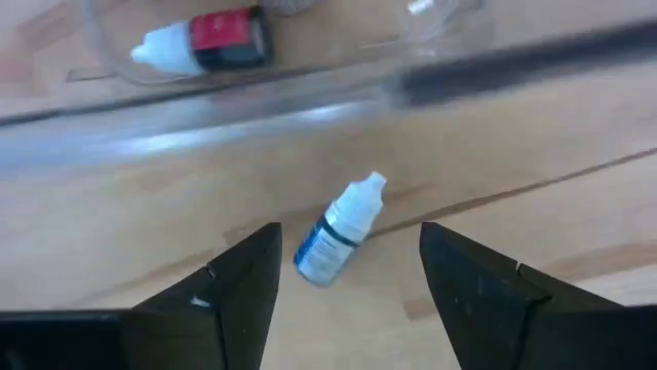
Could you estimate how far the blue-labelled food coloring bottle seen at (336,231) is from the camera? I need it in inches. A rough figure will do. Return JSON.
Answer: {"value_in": 5}
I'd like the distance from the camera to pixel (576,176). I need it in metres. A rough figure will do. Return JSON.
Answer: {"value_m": 0.12}
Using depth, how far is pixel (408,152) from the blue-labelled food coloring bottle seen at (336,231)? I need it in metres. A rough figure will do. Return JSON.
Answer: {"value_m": 0.04}
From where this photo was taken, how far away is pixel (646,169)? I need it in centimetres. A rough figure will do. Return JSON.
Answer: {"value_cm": 12}
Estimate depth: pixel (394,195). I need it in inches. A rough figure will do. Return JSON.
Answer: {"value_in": 5}
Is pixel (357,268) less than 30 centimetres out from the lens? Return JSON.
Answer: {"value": true}
